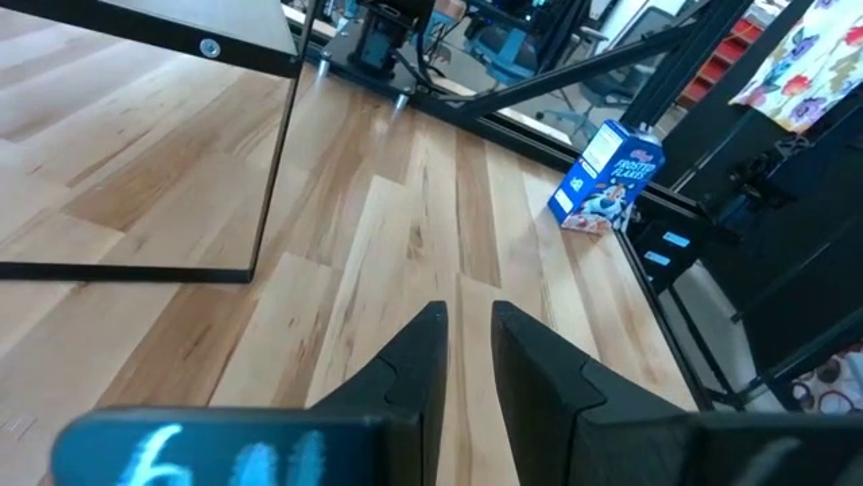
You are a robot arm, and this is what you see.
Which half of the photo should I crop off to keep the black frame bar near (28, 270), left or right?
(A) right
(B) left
(A) right
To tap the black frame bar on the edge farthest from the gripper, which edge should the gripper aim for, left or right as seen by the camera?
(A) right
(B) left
(B) left
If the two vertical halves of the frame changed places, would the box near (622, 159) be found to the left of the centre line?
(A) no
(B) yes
(B) yes
